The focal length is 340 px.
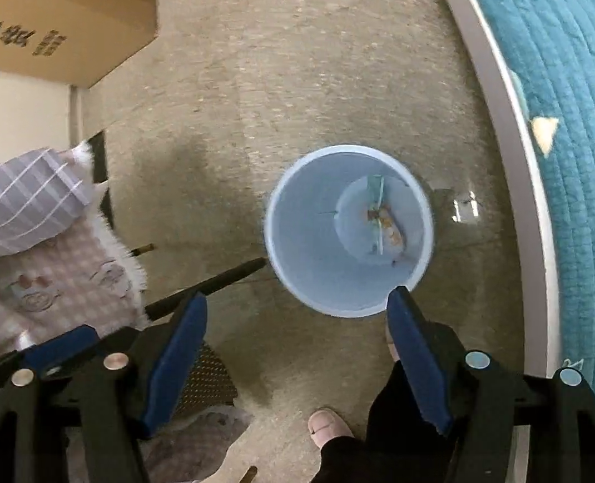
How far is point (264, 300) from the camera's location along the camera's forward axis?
0.860 metres

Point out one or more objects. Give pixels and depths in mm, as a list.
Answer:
- bin (301, 229): 603 mm
- cardboard box (34, 13): 569 mm

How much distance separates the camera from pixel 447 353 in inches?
3.20

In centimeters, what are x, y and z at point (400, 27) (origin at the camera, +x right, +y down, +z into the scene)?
(23.3, -47.0, 62.9)

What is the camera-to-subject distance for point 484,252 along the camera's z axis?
63.2 cm

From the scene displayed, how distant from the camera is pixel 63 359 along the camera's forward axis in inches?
6.46

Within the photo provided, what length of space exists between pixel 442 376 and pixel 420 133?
0.672 m

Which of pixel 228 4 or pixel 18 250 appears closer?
pixel 18 250

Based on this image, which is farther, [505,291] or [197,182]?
[197,182]

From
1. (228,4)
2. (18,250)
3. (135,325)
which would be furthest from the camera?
(228,4)

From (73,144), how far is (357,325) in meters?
1.198

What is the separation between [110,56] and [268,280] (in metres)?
0.942

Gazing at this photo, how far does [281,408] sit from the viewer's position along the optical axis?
2.919 feet

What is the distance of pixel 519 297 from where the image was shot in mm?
608

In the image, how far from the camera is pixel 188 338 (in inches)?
3.56

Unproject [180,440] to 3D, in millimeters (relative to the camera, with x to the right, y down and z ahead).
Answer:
(-227, 398, 565)

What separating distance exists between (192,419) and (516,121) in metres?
0.732

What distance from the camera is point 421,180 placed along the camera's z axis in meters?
0.669
